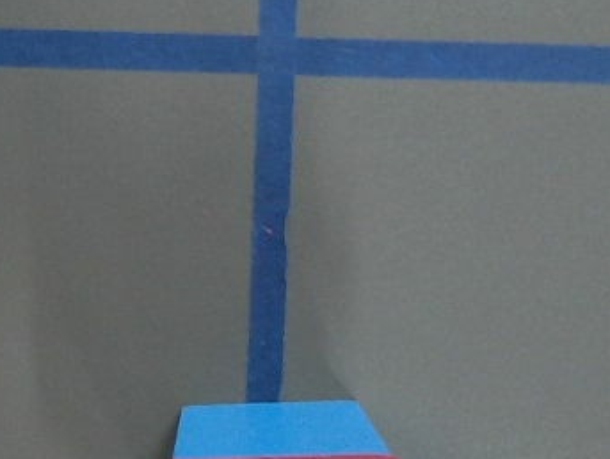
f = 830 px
- range to pixel <337, 153> (centimeters): 22.6
- pixel <395, 217> distance from lens (centimeters): 22.9
- distance from camera to pixel <548, 162> (centimeters): 23.3
- pixel <489, 144> observed depth (centimeters): 23.1
- sensor-to-pixel <561, 61> distance (centimeters): 23.1
- pixel <272, 378> distance from lens (centimeters): 22.8
